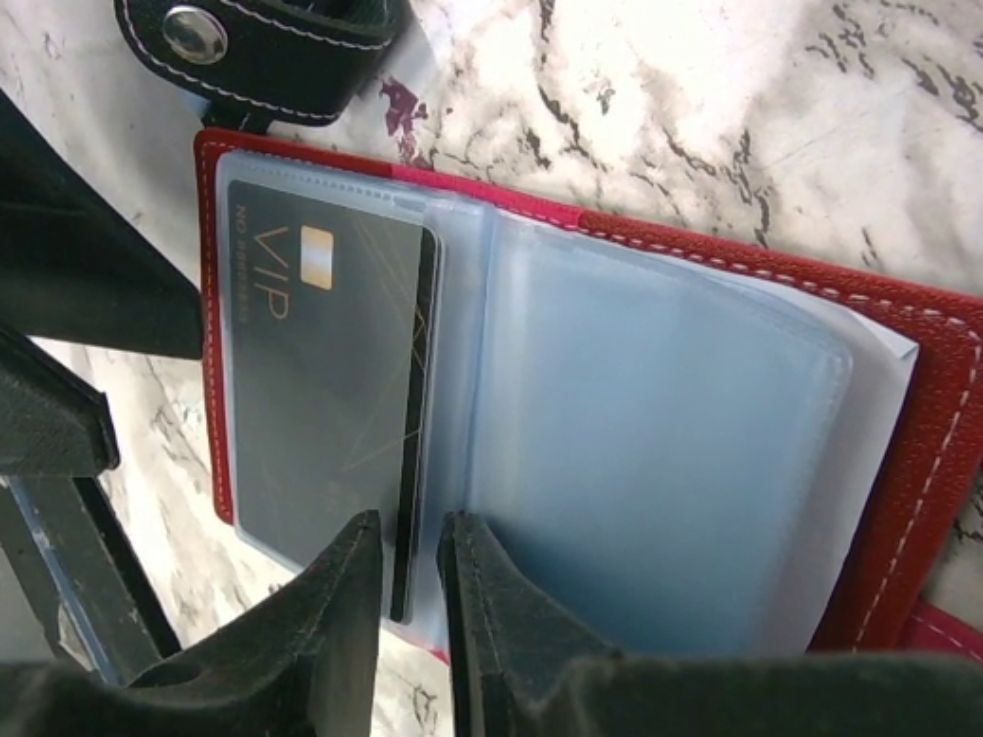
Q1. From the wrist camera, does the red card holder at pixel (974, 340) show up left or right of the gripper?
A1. right

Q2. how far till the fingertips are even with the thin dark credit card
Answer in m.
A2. 0.033

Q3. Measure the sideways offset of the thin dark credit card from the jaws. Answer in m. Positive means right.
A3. -0.016

